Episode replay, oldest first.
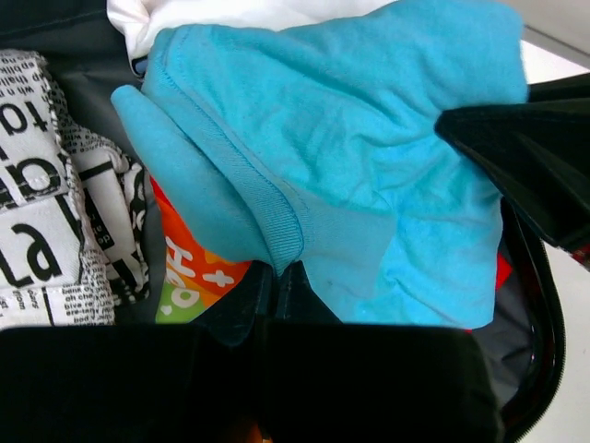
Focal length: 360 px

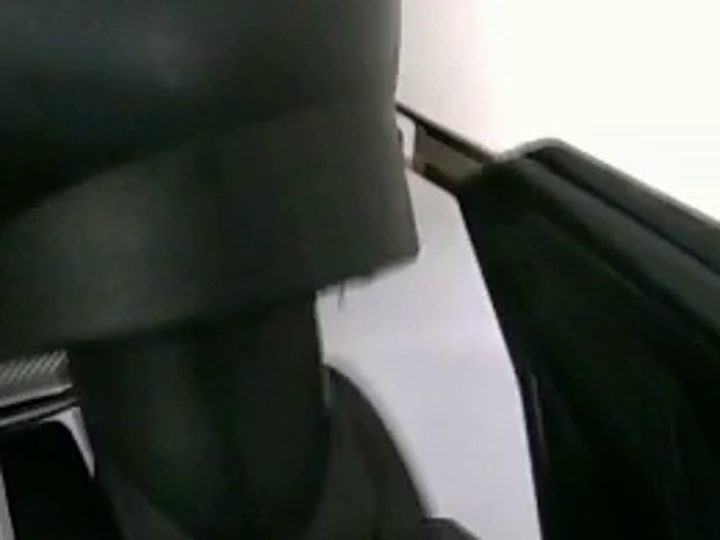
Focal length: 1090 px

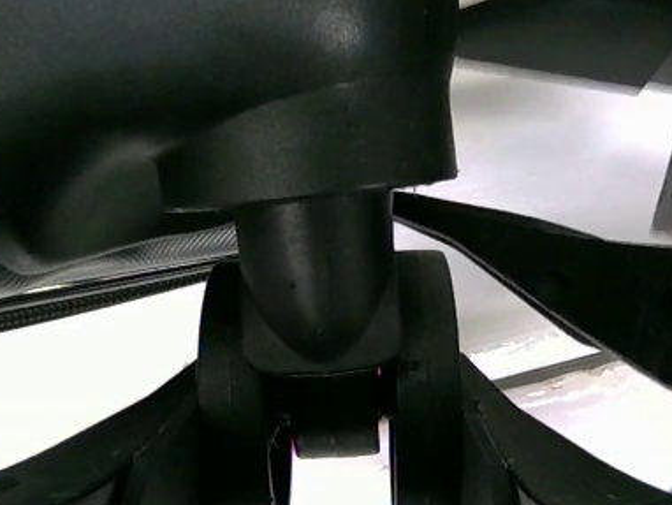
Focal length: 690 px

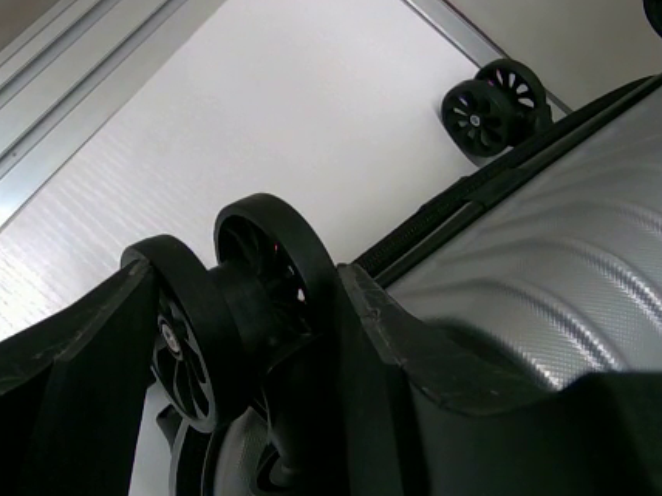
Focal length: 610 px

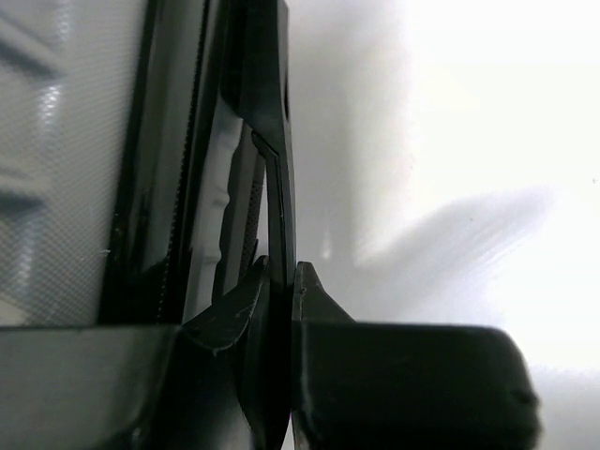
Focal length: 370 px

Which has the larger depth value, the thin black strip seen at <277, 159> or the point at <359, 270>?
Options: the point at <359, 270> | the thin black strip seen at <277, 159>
the point at <359, 270>
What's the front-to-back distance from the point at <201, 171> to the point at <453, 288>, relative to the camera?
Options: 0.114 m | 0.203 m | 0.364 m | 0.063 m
0.063 m
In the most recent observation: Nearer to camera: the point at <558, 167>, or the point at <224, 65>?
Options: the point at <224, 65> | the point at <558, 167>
the point at <224, 65>
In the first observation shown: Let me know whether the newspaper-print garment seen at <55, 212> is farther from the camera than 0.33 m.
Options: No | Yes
No
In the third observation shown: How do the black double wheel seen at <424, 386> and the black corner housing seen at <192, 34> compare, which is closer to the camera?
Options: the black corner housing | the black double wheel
the black corner housing
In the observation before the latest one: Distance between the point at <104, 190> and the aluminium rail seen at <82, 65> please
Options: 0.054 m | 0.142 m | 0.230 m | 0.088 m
0.088 m
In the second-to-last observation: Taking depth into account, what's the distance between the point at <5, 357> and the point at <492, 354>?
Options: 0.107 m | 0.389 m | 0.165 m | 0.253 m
0.107 m
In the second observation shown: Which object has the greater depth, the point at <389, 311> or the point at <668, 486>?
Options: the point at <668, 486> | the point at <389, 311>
the point at <389, 311>
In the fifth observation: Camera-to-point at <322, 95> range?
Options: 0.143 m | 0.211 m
0.211 m
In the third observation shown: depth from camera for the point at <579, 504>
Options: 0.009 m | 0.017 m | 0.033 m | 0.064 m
0.064 m
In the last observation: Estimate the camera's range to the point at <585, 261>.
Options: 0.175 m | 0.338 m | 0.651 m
0.175 m
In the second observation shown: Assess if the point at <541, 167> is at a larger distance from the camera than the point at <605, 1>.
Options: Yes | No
No
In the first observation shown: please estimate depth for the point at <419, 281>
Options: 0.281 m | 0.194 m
0.194 m
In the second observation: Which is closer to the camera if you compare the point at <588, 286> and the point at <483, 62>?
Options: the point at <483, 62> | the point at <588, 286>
the point at <588, 286>
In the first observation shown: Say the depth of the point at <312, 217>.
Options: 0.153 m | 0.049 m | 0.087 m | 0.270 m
0.153 m
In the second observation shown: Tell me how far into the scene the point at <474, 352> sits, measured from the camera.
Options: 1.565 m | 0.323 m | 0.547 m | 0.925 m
0.323 m
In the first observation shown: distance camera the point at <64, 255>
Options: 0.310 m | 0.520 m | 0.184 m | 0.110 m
0.184 m
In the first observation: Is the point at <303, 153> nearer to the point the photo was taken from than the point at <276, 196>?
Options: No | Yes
No
